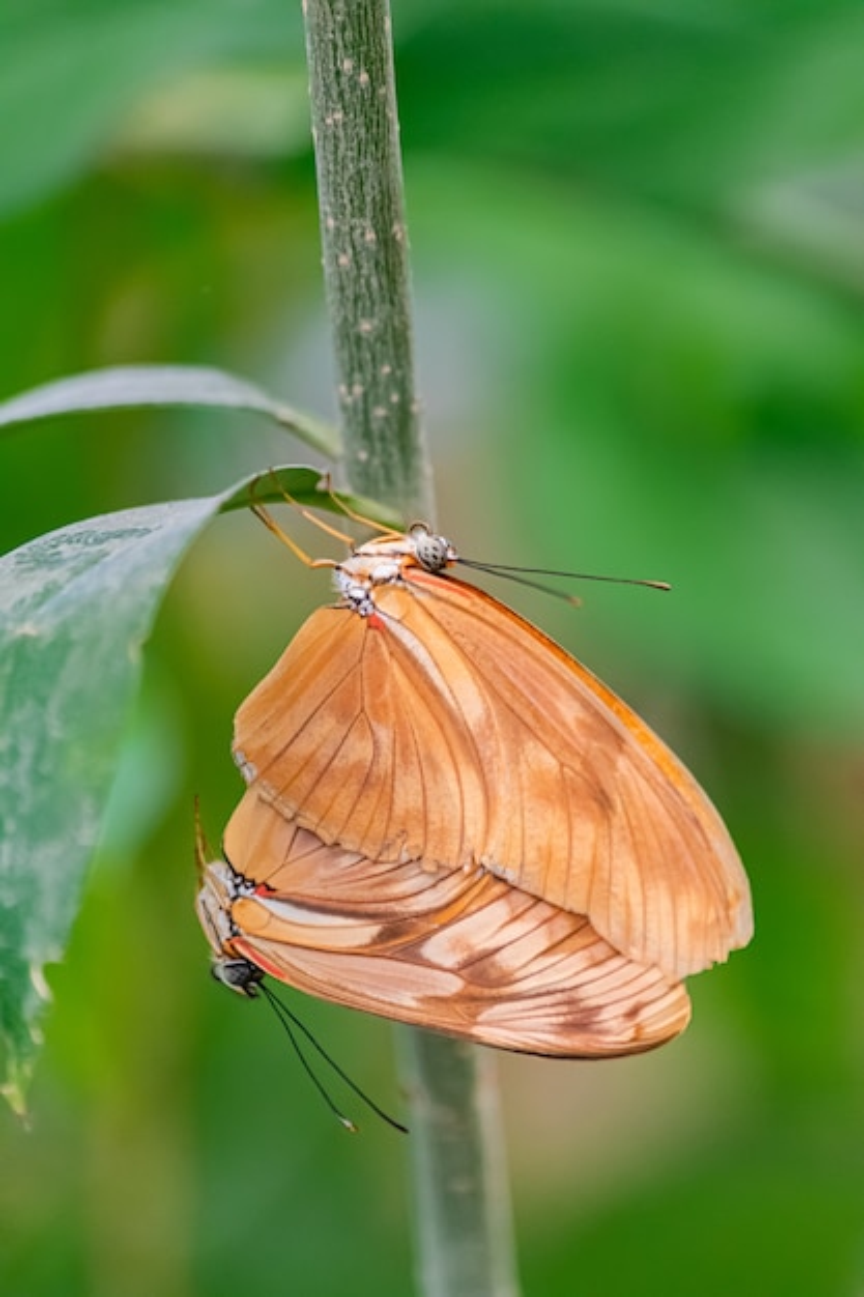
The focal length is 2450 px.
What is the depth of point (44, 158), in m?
0.287
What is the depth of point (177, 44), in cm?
29.7
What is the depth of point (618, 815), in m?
0.207
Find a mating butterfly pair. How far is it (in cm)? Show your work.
Location: (463, 827)
Endpoints: (264, 682), (686, 993)
Span in the image = √((686 − 264)² + (993 − 682)²) = 524 px
Physical span ≈ 4.4 cm
Depth = focal length × physical span / span in the image = 2450 × 4.4 / 524 = 20.6 cm
